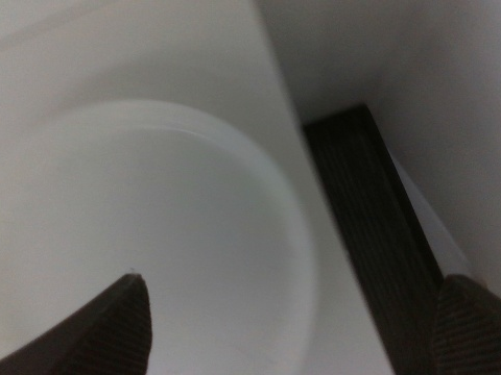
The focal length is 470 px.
the white bowl @ (120, 240) offset from gripper (L/R) - Left: 8.8 centimetres.
